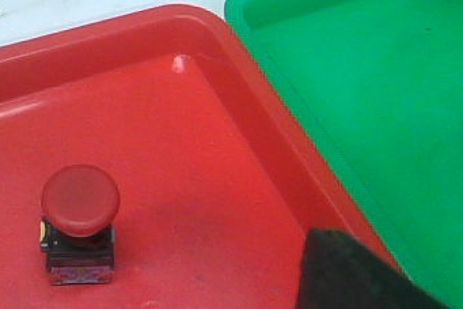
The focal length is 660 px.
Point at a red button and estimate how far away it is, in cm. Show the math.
Pixel: (80, 196)
Endpoints: (54, 173), (106, 225)
Size in pixels = sqrt((106 - 54)^2 + (225 - 173)^2) = 74 px
Physical size: about 3.7 cm
Distance from the camera = focal length * physical size / size in pixels = 660 * 3.7 / 74 = 33.0 cm
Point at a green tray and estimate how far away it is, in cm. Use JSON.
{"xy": [424, 57], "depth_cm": 50.8}
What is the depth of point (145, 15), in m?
0.470
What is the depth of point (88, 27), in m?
0.456
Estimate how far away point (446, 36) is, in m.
0.524
